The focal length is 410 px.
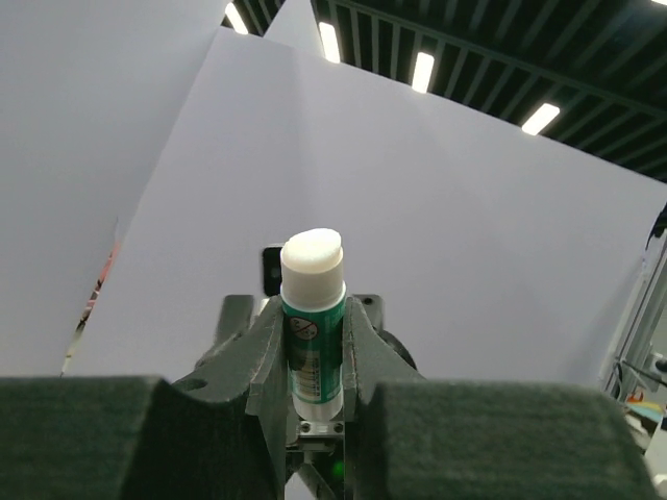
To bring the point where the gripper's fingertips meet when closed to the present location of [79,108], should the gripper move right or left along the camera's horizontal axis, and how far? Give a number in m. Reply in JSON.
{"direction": "left", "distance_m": 0.425}

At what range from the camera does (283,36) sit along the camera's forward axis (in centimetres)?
108.4

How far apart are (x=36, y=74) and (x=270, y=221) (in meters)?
0.449

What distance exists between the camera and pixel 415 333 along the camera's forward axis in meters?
0.817

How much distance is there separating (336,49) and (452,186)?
2.682m

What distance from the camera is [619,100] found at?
2272mm

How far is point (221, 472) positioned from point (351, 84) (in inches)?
35.15

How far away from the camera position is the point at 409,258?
822 mm

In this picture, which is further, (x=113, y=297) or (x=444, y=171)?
(x=113, y=297)

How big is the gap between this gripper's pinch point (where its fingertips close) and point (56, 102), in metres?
0.701

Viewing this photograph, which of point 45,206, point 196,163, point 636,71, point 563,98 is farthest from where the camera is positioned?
point 563,98

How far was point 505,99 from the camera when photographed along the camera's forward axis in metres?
2.824

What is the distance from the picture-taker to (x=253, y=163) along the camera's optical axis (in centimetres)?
87.5

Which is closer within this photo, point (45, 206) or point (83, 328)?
point (45, 206)

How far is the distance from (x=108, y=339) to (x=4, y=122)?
1.674ft

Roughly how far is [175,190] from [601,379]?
37.64 inches

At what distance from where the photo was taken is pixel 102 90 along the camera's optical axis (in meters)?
0.702

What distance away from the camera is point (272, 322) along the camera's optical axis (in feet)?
0.367

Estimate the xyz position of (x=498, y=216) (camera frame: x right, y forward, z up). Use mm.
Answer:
(317, 798, 76)

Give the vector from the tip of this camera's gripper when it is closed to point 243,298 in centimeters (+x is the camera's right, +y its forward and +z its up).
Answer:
(-6.2, 14.9, -1.3)

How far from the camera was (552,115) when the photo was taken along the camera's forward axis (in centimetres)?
268.9

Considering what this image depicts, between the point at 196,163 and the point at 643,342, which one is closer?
the point at 643,342

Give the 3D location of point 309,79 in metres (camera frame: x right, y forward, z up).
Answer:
(-0.060, 0.863, 0.372)

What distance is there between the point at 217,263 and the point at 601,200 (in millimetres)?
782

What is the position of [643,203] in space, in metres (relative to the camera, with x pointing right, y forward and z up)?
(0.579, 0.763, 0.097)

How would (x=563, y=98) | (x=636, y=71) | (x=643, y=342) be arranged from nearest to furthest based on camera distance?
(x=643, y=342) < (x=636, y=71) < (x=563, y=98)

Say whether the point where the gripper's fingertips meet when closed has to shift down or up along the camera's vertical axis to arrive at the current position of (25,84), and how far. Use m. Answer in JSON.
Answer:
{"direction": "up", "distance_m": 0.264}
